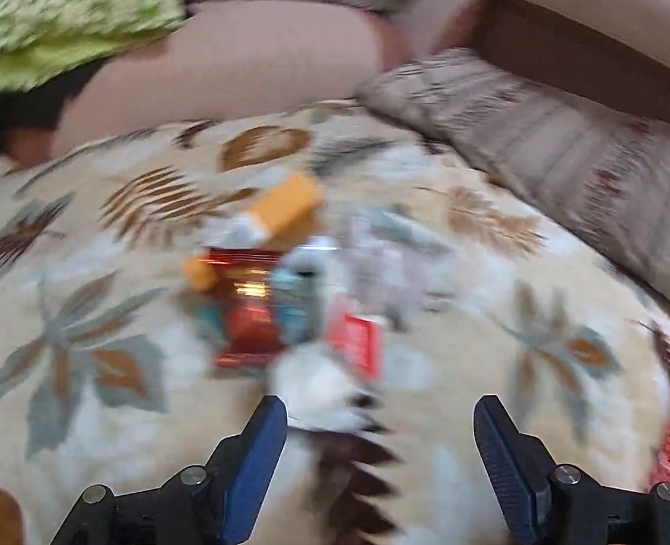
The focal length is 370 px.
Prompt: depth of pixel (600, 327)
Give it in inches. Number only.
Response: 11.5

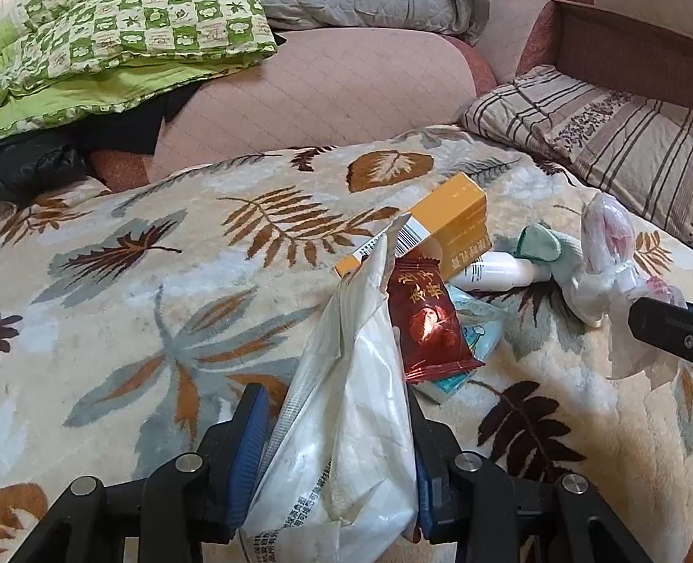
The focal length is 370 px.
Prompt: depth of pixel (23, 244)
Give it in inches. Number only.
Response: 12.3

